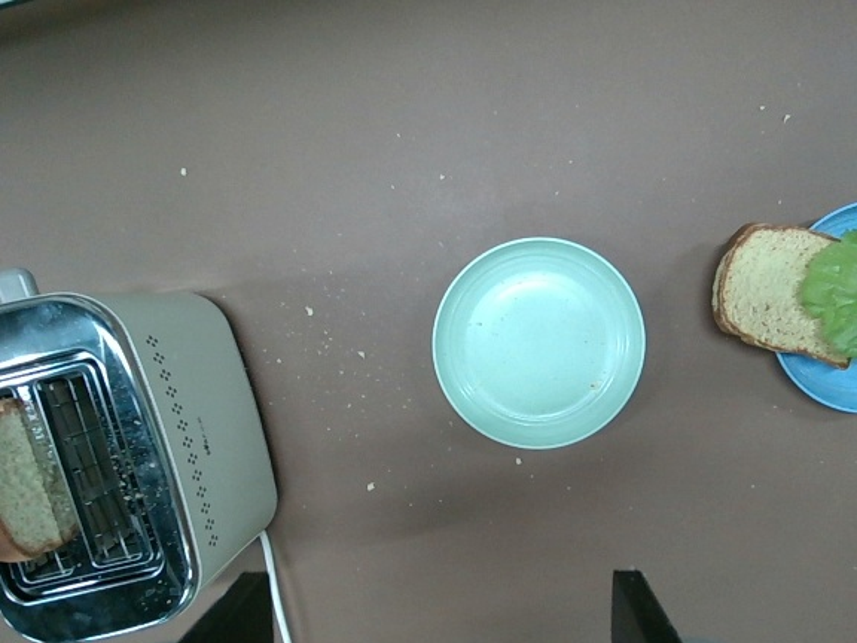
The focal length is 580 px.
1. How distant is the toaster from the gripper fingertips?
The gap is 12.5 in.
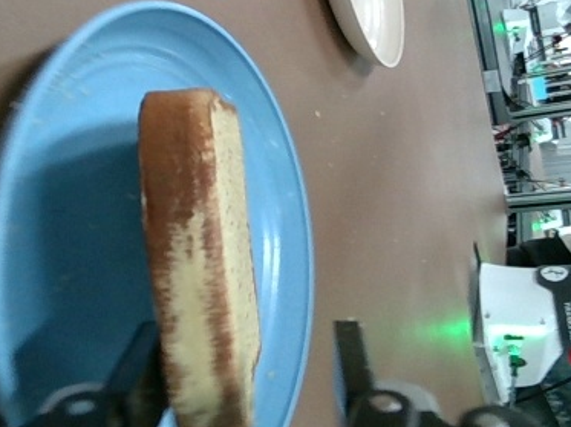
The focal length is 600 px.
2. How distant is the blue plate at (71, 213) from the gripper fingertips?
The gap is 3.2 in.
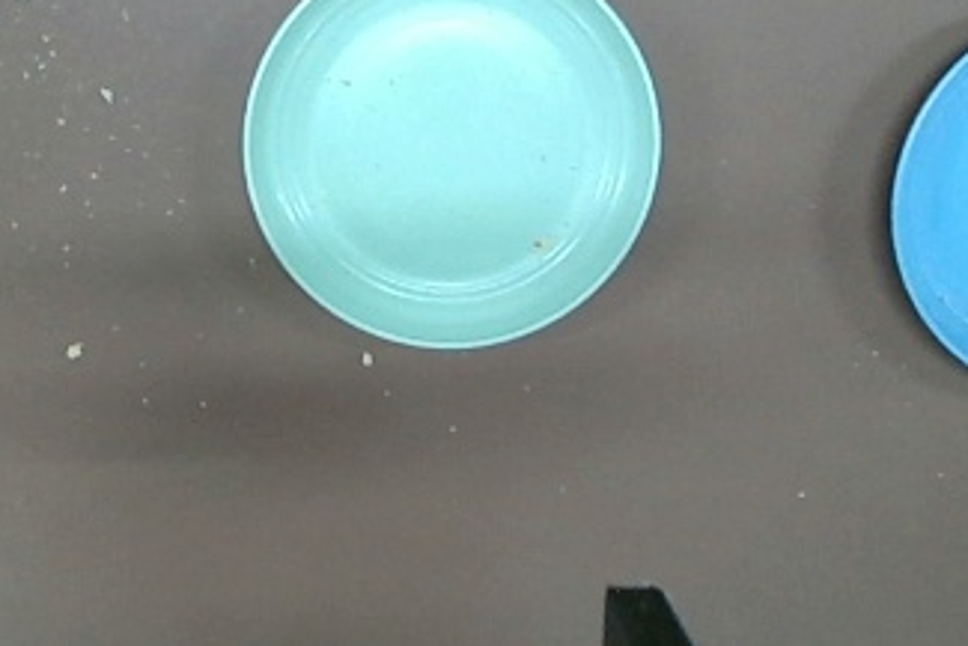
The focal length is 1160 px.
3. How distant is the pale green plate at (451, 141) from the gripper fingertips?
The gap is 16.4 in.
